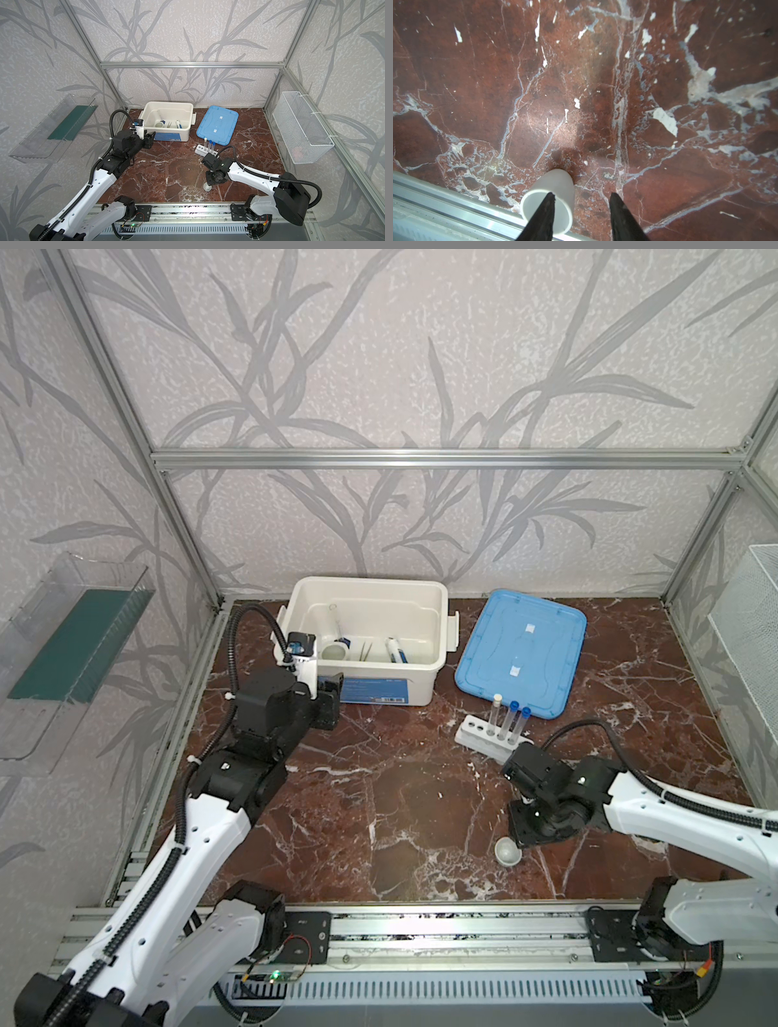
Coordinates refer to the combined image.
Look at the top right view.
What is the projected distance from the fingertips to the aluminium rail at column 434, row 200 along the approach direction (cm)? 6.7 centimetres
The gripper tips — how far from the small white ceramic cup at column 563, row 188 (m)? 0.023 metres
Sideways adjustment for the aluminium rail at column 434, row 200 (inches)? 8.2 inches left
